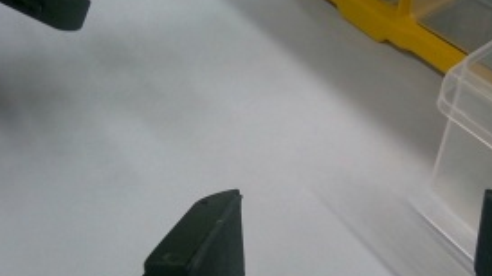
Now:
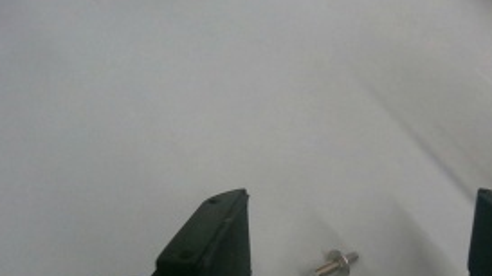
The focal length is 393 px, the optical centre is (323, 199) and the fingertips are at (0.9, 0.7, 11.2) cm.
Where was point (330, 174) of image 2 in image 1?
[292, 247]
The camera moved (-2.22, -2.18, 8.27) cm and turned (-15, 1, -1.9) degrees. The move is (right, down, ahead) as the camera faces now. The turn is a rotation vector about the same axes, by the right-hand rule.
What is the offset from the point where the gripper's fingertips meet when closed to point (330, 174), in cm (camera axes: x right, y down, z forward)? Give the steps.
Same point in image 1: (292, 247)
Lens distortion: small
Corrected for the turn = (292, 247) rotated by (15, -1, 1.9) degrees = (285, 142)
Shift in x = 285 − 330 = -45 px
Pixels from centre = 285 − 323 = -38 px
Depth = (focal length × move right − pixels from centre × move ahead) ÷ shift = (393 × (-2.22) − (-38) × 8.27) ÷ (-45) = (-872.46 − (-314.26)) ÷ (-45) = -558.2 ÷ (-45) = 12.4 cm
Right of the camera = (x − centre x) × depth ÷ focal length = (330 − 323) × 12.4 ÷ 393 = 0.2 cm
Down from the camera = (y − centre y) × depth ÷ focal length = (174 − 199) × 12.4 ÷ 393 = -0.8 cm
Offset = (right, down, depth) − fingertips = (0.2, -0.8, 12.4) − (0.9, 0.7, 11.2) = (-0.7, -1.5, 1.2) cm
Between the fingers? no
